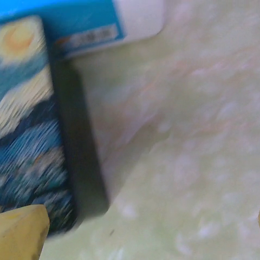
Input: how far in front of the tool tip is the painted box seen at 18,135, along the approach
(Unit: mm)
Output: 65 mm
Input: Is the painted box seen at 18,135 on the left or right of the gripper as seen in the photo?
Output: left
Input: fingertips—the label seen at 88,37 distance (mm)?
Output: 204 mm
